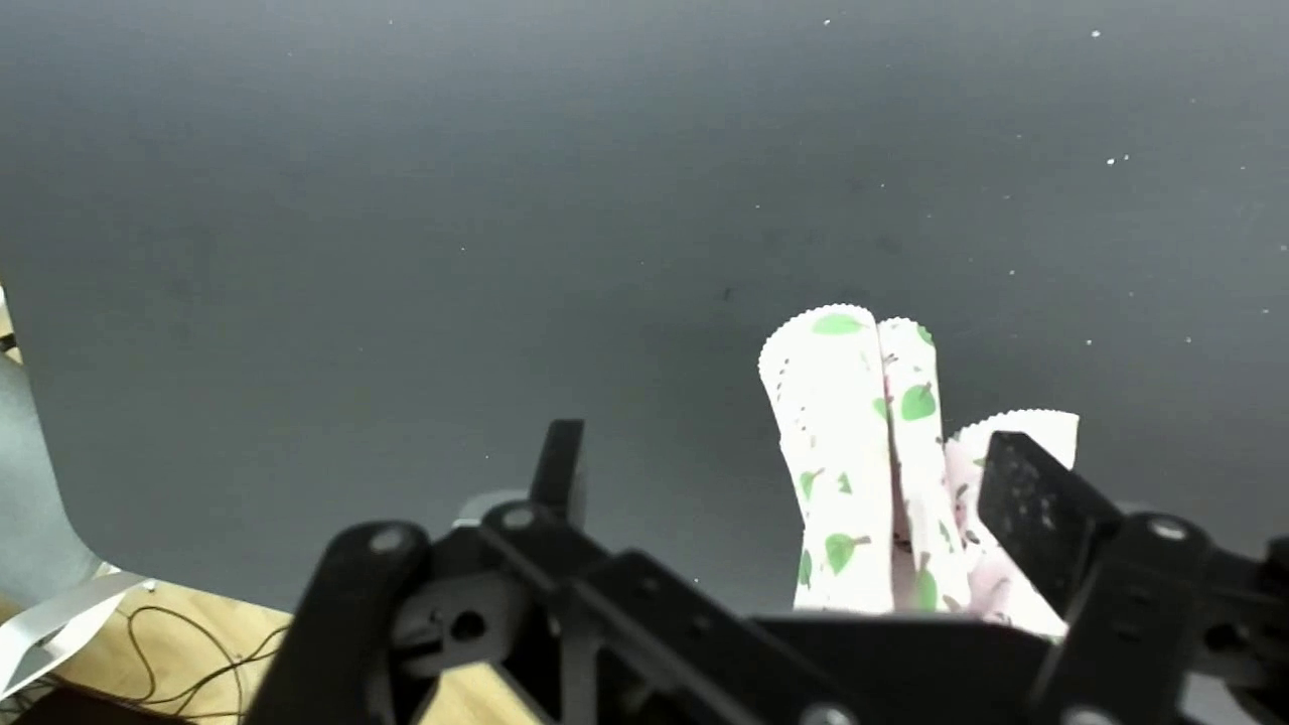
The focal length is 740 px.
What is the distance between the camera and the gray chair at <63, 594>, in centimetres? Approximately 85.9 centimetres.
